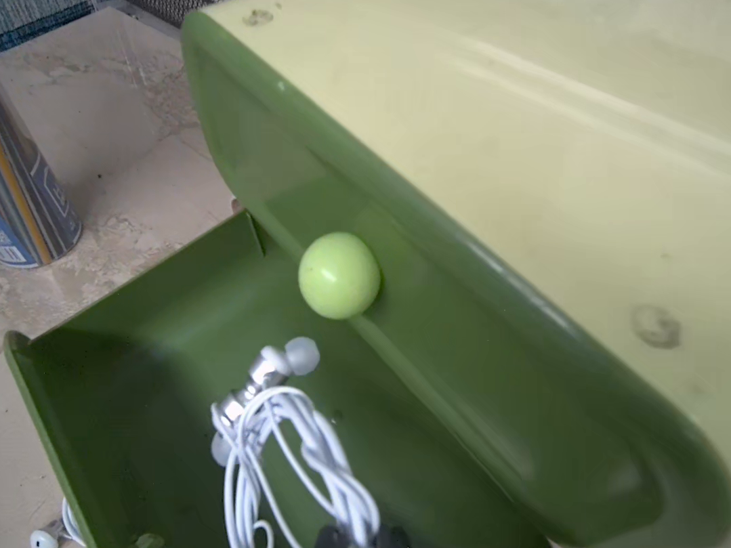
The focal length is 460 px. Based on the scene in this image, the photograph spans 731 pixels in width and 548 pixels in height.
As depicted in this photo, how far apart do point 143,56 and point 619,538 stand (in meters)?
0.639

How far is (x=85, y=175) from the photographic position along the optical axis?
43.5 cm

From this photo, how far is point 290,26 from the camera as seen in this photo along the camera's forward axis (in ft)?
0.477

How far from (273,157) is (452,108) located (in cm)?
6.0

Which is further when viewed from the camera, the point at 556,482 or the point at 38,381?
the point at 38,381

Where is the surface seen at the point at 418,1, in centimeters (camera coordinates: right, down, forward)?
(1.8, -8.5, 15.8)

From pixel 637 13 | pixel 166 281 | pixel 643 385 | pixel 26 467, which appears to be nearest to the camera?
pixel 643 385

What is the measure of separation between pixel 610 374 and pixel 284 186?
111 mm

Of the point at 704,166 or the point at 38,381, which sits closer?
the point at 704,166

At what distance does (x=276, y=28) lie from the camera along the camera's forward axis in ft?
0.473

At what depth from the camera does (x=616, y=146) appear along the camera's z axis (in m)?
0.119

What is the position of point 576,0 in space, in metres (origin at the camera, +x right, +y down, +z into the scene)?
(0.073, -0.088, 0.163)

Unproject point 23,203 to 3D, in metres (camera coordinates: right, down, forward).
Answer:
(-0.249, -0.047, 0.332)

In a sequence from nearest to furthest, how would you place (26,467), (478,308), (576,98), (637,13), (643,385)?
(643,385)
(478,308)
(576,98)
(637,13)
(26,467)

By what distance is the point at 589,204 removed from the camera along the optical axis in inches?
4.18

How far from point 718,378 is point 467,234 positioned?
5.2 centimetres

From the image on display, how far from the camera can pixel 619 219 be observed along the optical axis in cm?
10.4

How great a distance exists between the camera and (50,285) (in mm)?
360

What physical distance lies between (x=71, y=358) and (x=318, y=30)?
0.181m

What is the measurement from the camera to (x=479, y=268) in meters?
0.099

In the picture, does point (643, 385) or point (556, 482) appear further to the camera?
point (556, 482)

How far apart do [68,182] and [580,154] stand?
45.8 centimetres

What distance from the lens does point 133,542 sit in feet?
0.540
